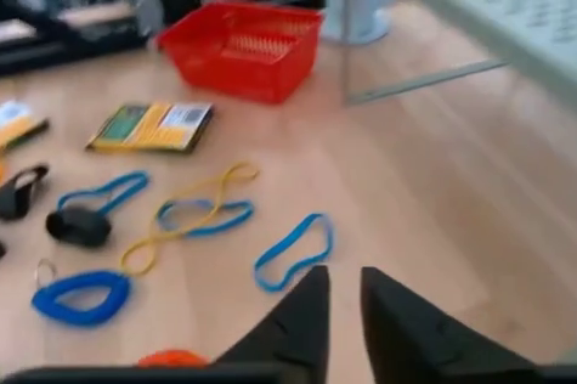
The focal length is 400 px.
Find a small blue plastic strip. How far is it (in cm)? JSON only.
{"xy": [277, 249], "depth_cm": 28.5}
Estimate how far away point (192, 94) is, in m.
0.436
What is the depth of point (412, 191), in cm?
31.8
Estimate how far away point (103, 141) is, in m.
0.374
